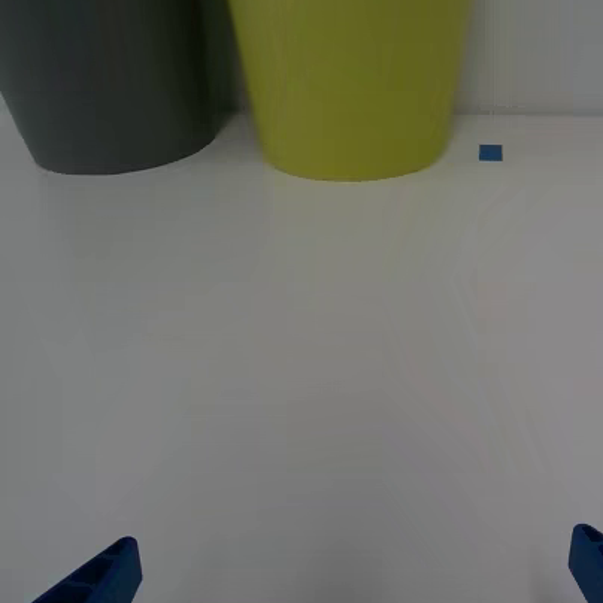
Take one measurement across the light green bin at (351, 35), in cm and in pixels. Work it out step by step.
Physical size ≈ 16.3 cm
Edge pixels: (238, 41), (464, 41)
Apparent size = 464 - 238 = 226 px
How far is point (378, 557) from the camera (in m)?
0.19
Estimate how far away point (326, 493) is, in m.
0.21
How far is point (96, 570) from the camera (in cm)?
12.8
